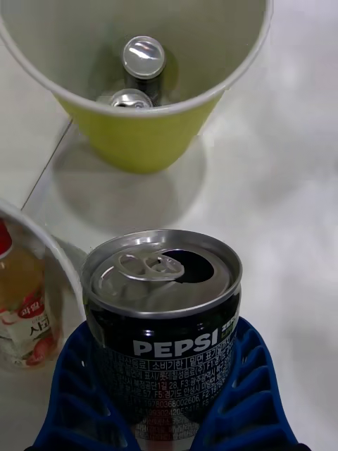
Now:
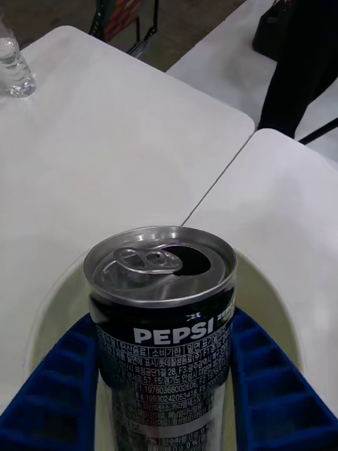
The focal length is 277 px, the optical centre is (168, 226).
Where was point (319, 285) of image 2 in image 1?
[287, 46]
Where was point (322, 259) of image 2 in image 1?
[291, 20]
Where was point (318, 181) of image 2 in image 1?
out of view
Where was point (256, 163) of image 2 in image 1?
out of view
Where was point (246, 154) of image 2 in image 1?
out of view
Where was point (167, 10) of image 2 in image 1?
out of view
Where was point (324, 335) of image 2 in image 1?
[291, 91]
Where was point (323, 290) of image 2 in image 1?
[291, 51]
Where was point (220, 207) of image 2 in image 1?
out of view
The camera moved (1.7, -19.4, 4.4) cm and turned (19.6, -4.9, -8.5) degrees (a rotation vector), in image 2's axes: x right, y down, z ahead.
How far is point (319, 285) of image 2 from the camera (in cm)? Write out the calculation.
Match in image 1: (287, 46)
Lens distortion: small
Corrected for the turn = (287, 46) rotated by (-19.6, 4.9, 8.5) degrees = (315, 174)
Disparity in y = 174 - 285 = -111 px
Pixels from centre = 174 - 226 = -52 px
Depth = (focal length * move down - pixels from centre * move ahead) / disparity = (277 * (-19.4) - (-52) * 4.4) / (-111) = (-5373.8 - (-228.8)) / (-111) = -5145 / (-111) = 46.4 cm
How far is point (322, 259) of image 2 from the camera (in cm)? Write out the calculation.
Match in image 1: (291, 20)
Lens distortion: small
Corrected for the turn = (291, 20) rotated by (-19.6, 4.9, 8.5) degrees = (318, 154)
Disparity in y = 154 - 259 = -105 px
Pixels from centre = 154 - 226 = -72 px
Depth = (focal length * move down - pixels from centre * move ahead) / disparity = (277 * (-19.4) - (-72) * 4.4) / (-105) = (-5373.8 - (-316.8)) / (-105) = -5057 / (-105) = 48.2 cm
